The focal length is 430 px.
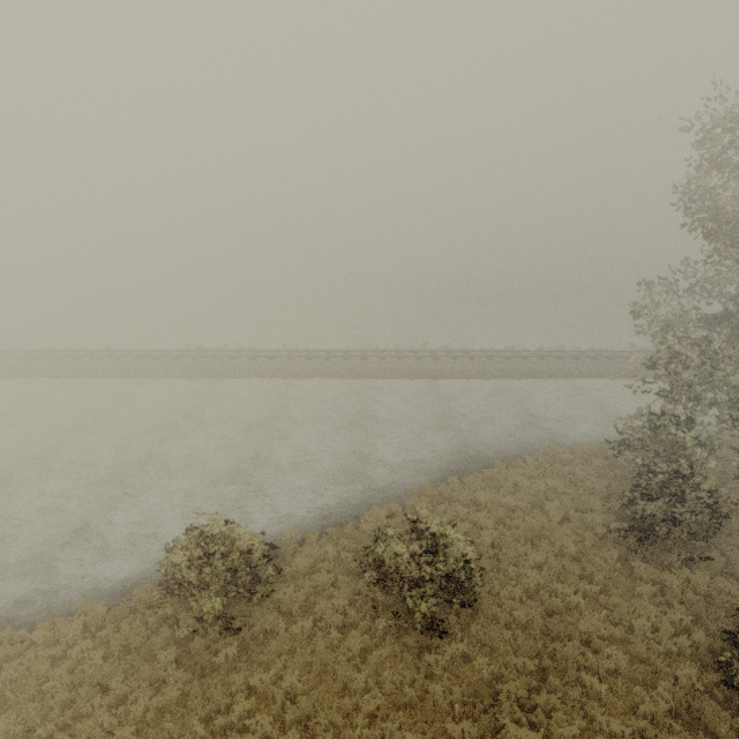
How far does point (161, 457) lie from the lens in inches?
828

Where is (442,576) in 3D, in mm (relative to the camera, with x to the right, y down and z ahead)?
(1921, 5373, 11061)

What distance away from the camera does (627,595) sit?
41.0 feet

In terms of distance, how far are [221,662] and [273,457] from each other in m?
11.0

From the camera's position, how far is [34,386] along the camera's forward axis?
100 feet

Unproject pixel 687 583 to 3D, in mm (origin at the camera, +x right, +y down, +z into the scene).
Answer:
(9714, 6534, 12783)

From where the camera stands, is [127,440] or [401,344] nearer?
[127,440]

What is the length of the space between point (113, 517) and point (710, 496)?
808 inches

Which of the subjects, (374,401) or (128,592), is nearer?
(128,592)

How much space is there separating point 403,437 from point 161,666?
1460cm

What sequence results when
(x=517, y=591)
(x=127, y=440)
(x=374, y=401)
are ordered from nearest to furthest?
(x=517, y=591)
(x=127, y=440)
(x=374, y=401)

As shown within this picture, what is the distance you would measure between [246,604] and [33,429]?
64.3 ft

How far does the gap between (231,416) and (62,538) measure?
10976 mm

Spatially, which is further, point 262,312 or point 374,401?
point 262,312

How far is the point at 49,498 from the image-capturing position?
17.9m

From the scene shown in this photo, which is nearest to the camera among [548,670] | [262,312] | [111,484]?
[548,670]

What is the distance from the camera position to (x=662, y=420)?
14521mm

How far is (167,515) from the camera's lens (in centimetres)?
1675

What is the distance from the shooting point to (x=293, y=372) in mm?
31697

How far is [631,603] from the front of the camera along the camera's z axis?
1201 centimetres

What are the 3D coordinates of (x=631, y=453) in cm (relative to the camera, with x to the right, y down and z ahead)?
(1004, 323, 1612)
